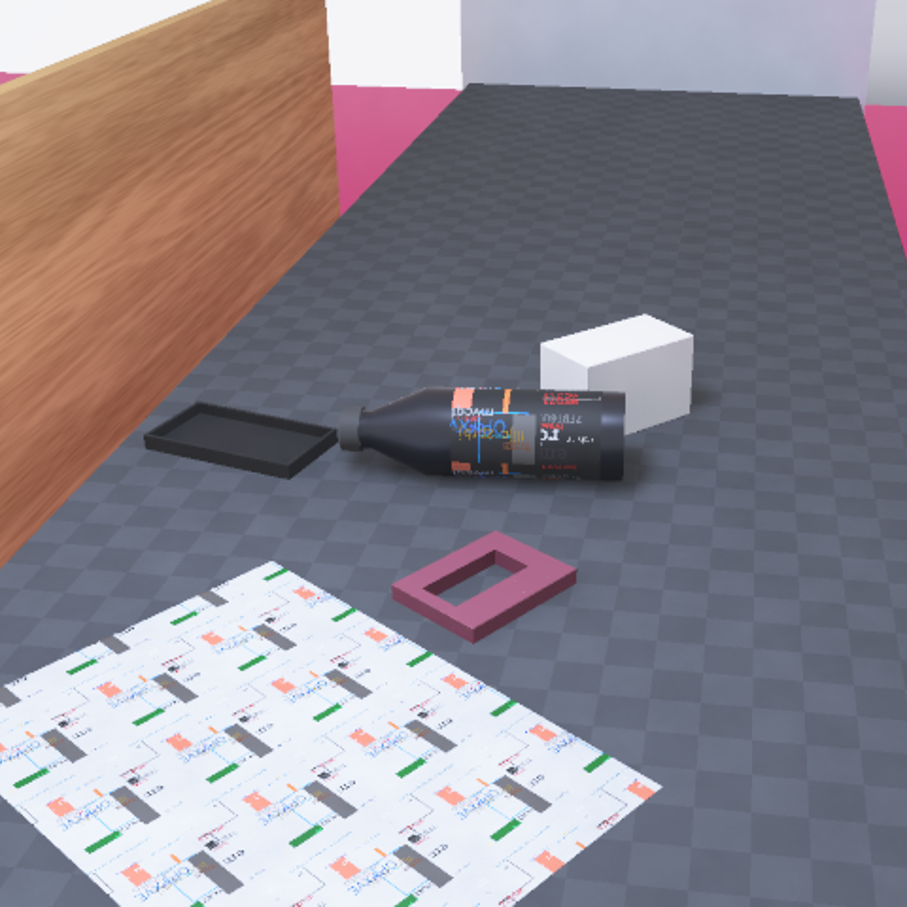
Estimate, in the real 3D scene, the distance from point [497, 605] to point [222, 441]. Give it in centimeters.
30 centimetres

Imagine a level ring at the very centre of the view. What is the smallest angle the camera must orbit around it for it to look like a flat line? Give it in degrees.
27°

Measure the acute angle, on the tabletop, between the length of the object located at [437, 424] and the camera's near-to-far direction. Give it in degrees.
82°

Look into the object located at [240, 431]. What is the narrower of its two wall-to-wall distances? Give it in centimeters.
6 centimetres

